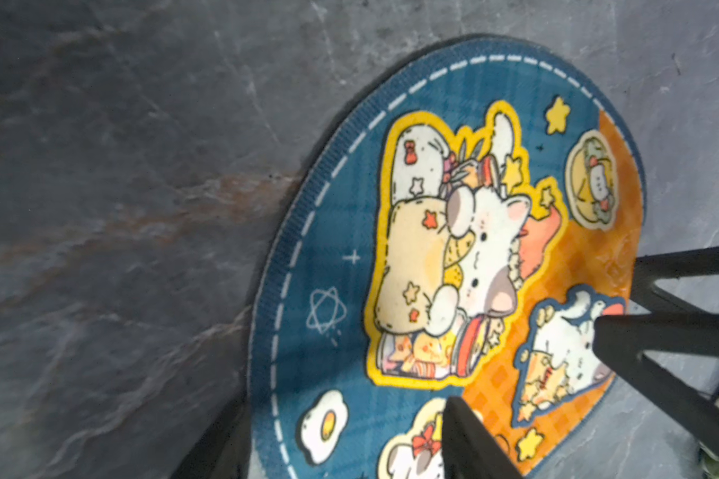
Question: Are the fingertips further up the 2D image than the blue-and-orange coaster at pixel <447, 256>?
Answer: No.

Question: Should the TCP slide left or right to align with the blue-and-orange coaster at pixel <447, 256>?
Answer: Right.

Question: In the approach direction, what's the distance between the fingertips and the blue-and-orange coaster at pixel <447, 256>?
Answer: ~0.035 m.

